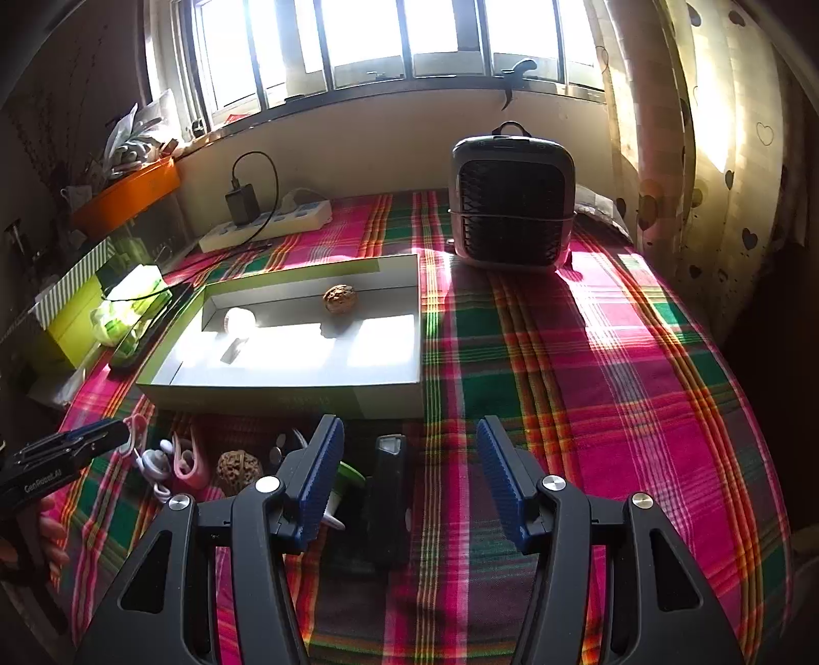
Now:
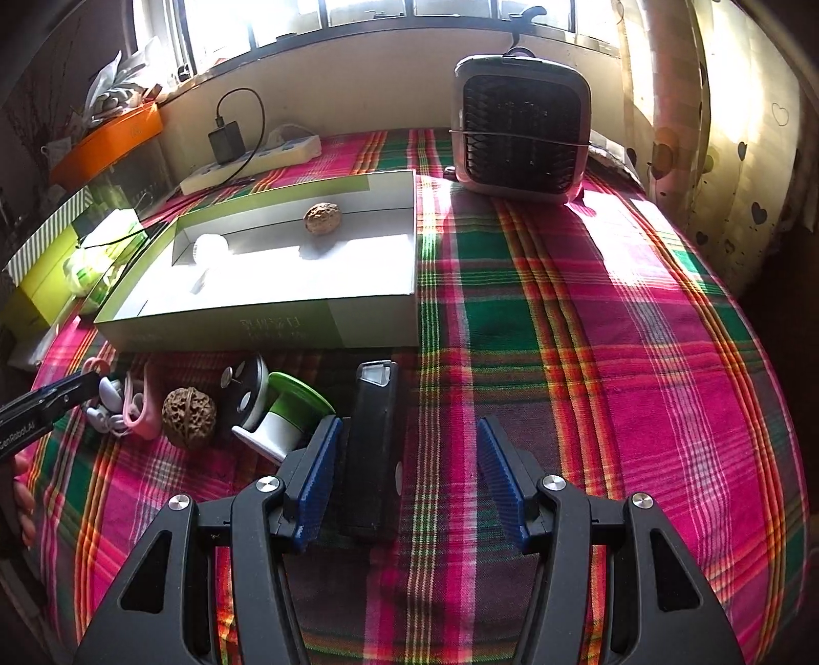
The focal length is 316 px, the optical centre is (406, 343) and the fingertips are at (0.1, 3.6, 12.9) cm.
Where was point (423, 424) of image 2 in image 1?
[428, 479]
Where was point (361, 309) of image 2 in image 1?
[379, 393]
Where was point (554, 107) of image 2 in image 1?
[541, 186]
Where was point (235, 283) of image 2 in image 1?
[268, 360]
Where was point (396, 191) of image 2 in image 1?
[403, 271]
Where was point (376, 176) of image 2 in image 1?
[385, 258]
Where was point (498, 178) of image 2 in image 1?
[492, 255]
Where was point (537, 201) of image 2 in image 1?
[527, 272]
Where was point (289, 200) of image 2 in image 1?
[309, 279]
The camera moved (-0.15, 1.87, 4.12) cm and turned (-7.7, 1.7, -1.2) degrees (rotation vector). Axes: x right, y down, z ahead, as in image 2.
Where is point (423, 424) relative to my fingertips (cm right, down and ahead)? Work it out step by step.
Same point in image 1: (428, 479)
Lens distortion: small
Corrected for the turn = (428, 479) rotated by (7.7, -1.7, 1.2) degrees = (415, 431)
Shift in x = 415 - 423 = -8 px, too small to triangulate
Depth by eye ~ 13.2 cm
Right of the camera = (x - centre x) * depth / focal length = (423 - 406) * 13.2 / 316 = 0.7 cm
Down from the camera = (y - centre y) * depth / focal length = (424 - 343) * 13.2 / 316 = 3.4 cm
Offset = (right, down, depth) - fingertips = (0.7, 3.4, 13.2) - (0.1, 3.6, 12.9) = (0.6, -0.2, 0.3) cm
Is that point where the fingertips would close? yes
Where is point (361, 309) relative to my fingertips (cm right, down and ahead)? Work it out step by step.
Same point in image 1: (379, 393)
Lens distortion: small
Corrected for the turn = (379, 393) rotated by (7.7, -1.7, 1.2) degrees = (369, 350)
Shift in y = 350 - 309 = 41 px
Pixels from centre = 350 - 343 = 7 px
Depth = (focal length * move down - pixels from centre * move ahead) / shift = (316 * 1.87 - 7 * 4.12) / 41 = (590.92 - 28.84) / 41 = 562.08 / 41 = 13.7 cm
Right of the camera = (x - centre x) * depth / focal length = (361 - 406) * 13.7 / 316 = -2.0 cm
Down from the camera = (y - centre y) * depth / focal length = (309 - 343) * 13.7 / 316 = -1.5 cm
Offset = (right, down, depth) - fingertips = (-2.0, -1.5, 13.7) - (0.1, 3.6, 12.9) = (-2.1, -5.1, 0.8) cm
Is that point where the fingertips would close? no
